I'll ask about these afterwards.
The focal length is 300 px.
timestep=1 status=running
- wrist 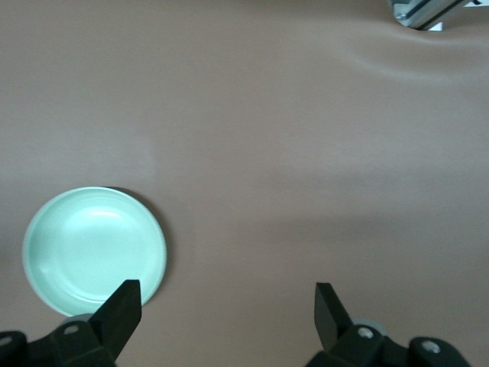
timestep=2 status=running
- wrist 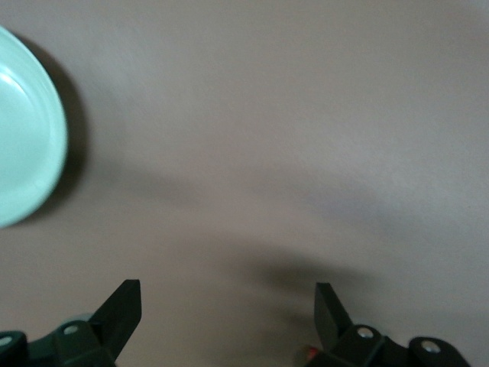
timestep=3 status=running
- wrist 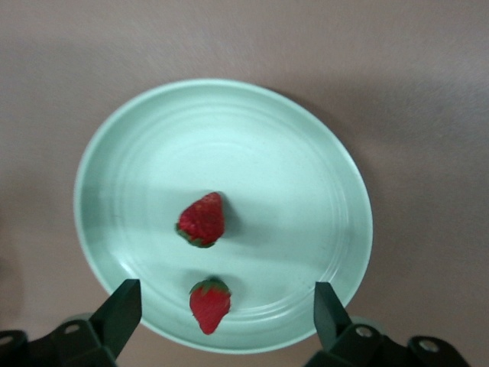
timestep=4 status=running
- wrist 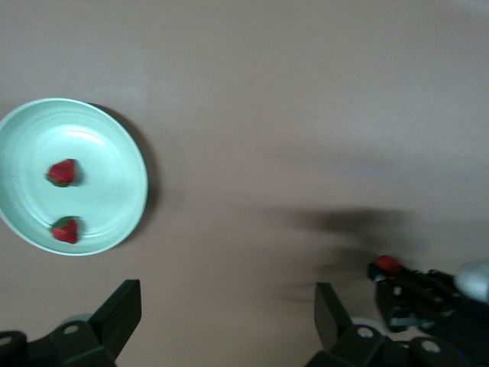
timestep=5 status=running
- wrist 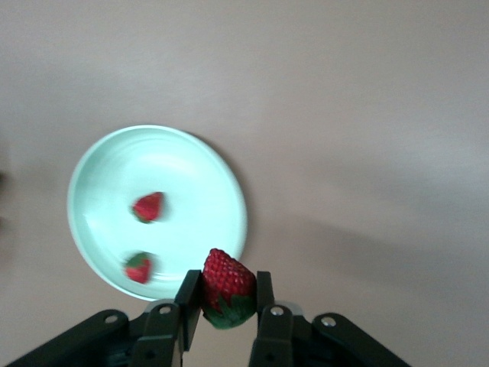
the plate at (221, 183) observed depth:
31 cm
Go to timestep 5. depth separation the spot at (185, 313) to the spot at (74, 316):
26 cm
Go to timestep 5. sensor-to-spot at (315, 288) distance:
33 cm
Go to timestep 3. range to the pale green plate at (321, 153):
18 cm
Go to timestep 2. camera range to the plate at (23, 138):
29 cm
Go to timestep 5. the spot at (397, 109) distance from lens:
29 cm
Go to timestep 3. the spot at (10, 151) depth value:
23 cm
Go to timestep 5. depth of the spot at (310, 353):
11 cm
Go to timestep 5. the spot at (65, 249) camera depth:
37 cm
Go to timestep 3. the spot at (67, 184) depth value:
23 cm
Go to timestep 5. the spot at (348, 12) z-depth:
28 cm
